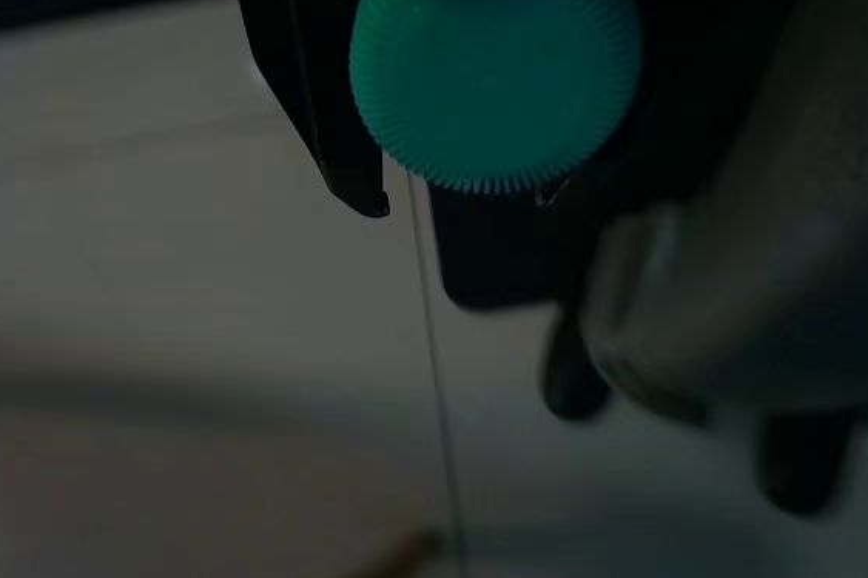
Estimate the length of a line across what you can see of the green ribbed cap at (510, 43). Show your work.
Real size ≈ 3.2 cm
Edge pixels: (352, 43), (640, 43)
Apparent size = 640 - 352 = 288 px
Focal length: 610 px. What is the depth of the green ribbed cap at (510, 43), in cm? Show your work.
Depth = focal length * real size / apparent size = 610 * 3.2 / 288 = 6.8 cm
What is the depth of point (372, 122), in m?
0.074
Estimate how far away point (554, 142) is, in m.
0.073
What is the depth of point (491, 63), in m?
0.067
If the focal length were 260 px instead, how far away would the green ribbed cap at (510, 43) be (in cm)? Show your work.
Depth = focal length * real size / apparent size = 260 * 3.2 / 288 = 2.9 cm
